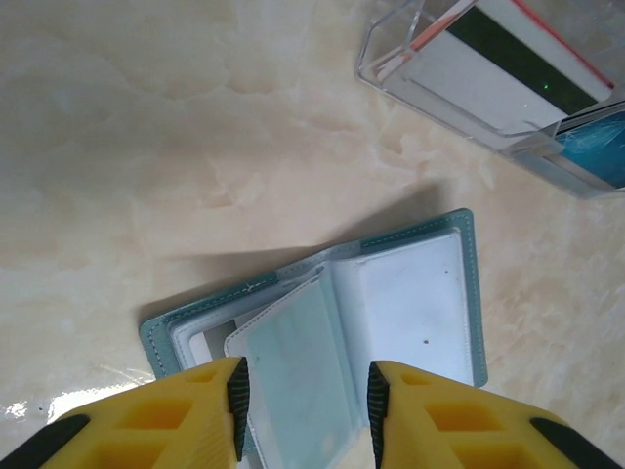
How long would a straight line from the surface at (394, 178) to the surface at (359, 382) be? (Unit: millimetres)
100 mm.

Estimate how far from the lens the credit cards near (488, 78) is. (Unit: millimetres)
159 mm.

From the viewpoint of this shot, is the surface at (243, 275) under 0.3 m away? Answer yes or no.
Yes.

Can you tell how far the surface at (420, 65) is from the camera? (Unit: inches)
6.1 in.

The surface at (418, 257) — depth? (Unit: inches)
6.9 in.

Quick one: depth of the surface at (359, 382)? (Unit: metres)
0.186 m.

